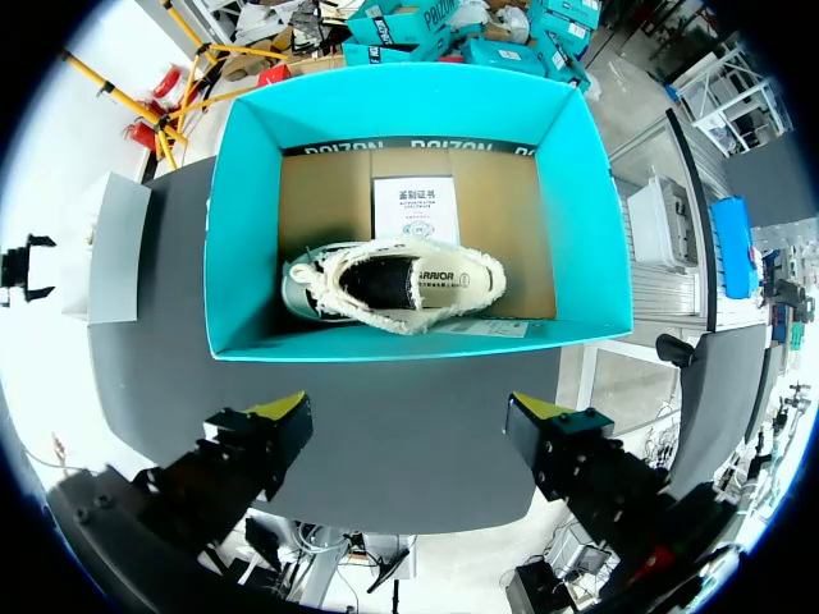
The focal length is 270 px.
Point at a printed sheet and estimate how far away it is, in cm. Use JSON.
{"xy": [415, 207], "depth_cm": 34.6}
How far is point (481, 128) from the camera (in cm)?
29.3
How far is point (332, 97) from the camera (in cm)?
22.9
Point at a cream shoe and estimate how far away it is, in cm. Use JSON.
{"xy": [396, 284], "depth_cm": 26.6}
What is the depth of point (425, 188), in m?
0.345
